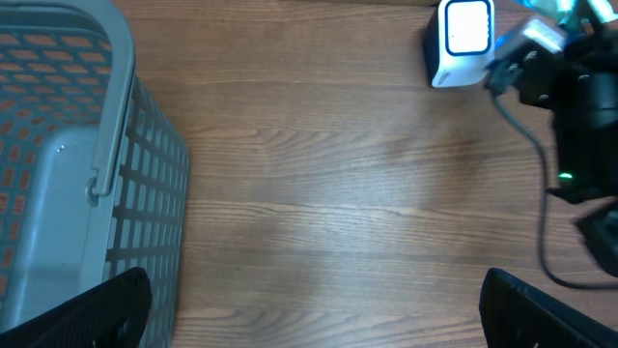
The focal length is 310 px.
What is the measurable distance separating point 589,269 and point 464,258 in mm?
197

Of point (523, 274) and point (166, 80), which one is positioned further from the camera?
point (166, 80)

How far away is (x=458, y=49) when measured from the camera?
1.589 feet

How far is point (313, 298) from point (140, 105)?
1.142 feet

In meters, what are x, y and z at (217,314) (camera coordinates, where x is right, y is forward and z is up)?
(-0.139, 0.464, -0.208)

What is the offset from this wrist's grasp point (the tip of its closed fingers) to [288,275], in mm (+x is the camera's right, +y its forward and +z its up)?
(-34, 382, -120)

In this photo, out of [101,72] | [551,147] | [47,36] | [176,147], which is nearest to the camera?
[47,36]

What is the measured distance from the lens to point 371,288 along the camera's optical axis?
476 millimetres

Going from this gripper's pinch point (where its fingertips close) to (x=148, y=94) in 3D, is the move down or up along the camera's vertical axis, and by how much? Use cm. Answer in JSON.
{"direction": "up", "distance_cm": 11.8}

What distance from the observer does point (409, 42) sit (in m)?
0.56

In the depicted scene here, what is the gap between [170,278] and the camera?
41.3 centimetres

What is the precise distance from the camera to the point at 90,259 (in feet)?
0.70

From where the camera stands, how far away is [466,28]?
1.579 feet

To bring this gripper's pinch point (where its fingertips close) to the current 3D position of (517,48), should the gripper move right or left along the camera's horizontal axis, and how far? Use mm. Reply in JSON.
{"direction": "right", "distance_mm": 190}

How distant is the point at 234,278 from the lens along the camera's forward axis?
0.47m

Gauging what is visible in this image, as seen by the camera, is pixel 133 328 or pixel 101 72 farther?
pixel 101 72

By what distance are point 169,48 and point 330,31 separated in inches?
11.38

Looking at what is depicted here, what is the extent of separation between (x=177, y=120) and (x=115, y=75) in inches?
11.75

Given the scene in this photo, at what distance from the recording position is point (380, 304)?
472 millimetres

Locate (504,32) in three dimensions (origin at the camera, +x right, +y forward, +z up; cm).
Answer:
(35.4, 57.0, 26.1)

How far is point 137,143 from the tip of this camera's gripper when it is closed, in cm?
26.3

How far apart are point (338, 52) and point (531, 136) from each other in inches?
14.23

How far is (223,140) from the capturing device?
519 millimetres

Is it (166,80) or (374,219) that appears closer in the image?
(374,219)

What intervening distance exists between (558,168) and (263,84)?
42.9 cm

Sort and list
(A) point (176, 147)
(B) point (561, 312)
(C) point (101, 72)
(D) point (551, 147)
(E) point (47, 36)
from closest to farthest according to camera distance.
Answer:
(B) point (561, 312), (E) point (47, 36), (C) point (101, 72), (A) point (176, 147), (D) point (551, 147)

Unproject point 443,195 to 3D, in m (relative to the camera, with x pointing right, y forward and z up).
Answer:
(0.214, 0.507, -0.034)
